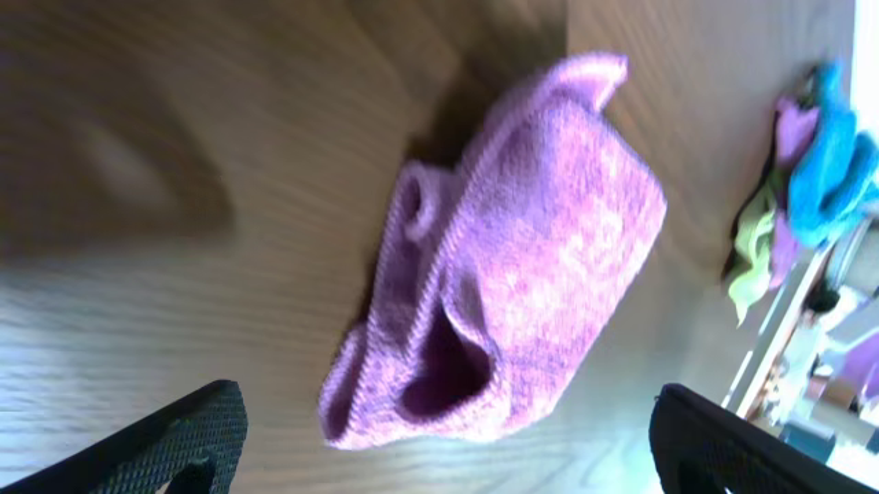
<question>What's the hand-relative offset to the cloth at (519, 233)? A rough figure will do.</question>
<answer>27 mm to the right, 10 mm up and 67 mm forward, gripper frame.</answer>
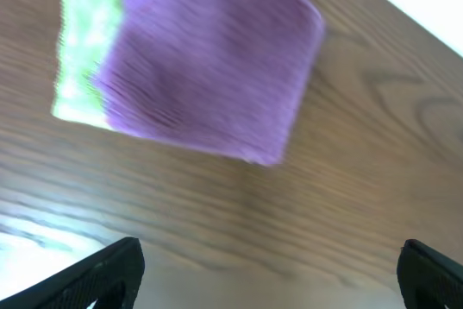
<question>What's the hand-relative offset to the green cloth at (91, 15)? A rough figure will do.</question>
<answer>119 mm to the left, 74 mm up and 139 mm forward, gripper frame.</answer>
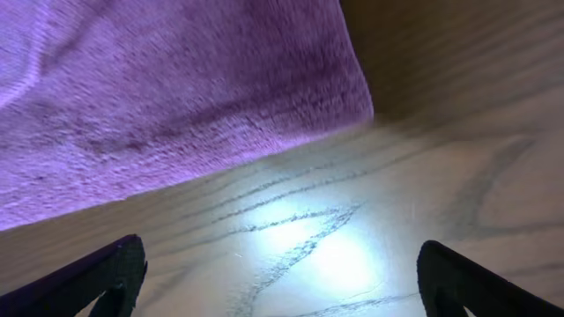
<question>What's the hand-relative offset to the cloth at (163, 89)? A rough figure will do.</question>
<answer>59 mm to the left, 43 mm up and 73 mm forward, gripper frame.</answer>
